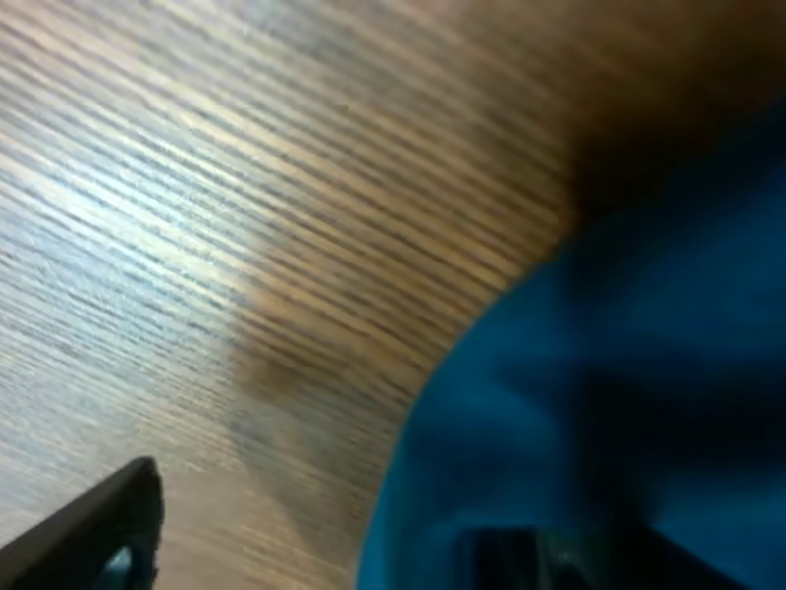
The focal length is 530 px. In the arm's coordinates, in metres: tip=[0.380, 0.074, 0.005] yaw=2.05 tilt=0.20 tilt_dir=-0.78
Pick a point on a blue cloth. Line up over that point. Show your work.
Blue cloth: pixel (664, 369)
Spot straight below the gripper: (359, 424)
Offset right in the image ≈ 0.049 m
Offset up in the image ≈ 0.025 m
Image right, in the arm's axes = (cos(yaw), sin(yaw)) = (cos(2.05), sin(2.05)) = (-0.461, 0.887)
Image up, in the arm's axes = (-sin(yaw), cos(yaw)) = (-0.887, -0.461)
Move = offset right * image right + offset up * image up = 0.049 * (-0.461, 0.887) + 0.025 * (-0.887, -0.461) = (-0.045, 0.032) m
Goal = tip + move = (0.380, 0.074) + (-0.045, 0.032) = (0.335, 0.106) m
Distance to move = sqrt((-0.045)^2 + 0.032^2) = 0.055 m
Lined up to begin with (within 0.02 m)? 0.055 >= 0.02, so no
